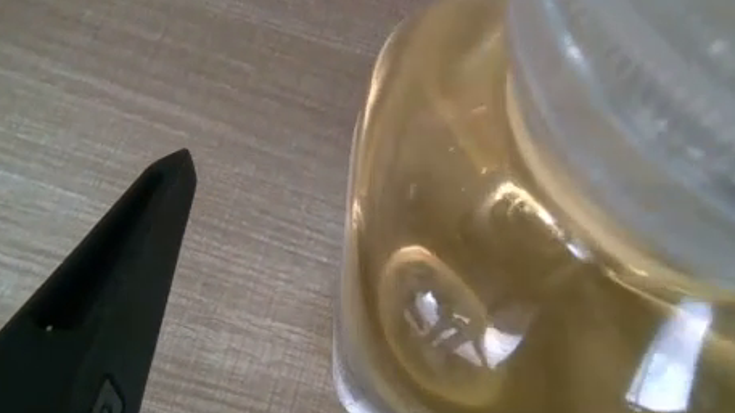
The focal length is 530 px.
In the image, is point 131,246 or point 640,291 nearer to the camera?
point 131,246

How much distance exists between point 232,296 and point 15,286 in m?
0.07

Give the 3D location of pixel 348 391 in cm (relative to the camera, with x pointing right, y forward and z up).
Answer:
(-0.6, 17.9, -6.3)

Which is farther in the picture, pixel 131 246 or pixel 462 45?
pixel 462 45

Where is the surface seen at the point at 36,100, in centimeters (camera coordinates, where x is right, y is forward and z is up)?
(-12.4, 19.2, 4.0)

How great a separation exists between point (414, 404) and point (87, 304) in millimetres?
130

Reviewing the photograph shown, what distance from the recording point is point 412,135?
0.711ft

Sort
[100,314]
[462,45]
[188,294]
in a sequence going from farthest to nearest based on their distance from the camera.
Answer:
[462,45] → [188,294] → [100,314]

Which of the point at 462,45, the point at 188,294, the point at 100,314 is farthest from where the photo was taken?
the point at 462,45

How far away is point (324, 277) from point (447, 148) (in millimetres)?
74

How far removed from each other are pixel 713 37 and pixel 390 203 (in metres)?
0.17

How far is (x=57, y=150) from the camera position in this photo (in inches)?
7.40

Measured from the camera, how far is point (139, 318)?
0.295 feet

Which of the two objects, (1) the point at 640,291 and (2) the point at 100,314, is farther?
(1) the point at 640,291

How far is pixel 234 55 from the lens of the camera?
213 mm

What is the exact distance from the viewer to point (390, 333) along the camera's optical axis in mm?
188

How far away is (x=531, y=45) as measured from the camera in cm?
23.0

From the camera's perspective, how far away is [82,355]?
0.235 feet

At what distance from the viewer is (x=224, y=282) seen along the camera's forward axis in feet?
0.60

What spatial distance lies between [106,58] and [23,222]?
70 mm

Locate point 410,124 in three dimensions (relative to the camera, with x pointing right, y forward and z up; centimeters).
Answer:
(1.8, 21.8, 3.4)

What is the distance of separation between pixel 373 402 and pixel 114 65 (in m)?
0.16

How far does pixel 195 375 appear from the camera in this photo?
0.17 meters
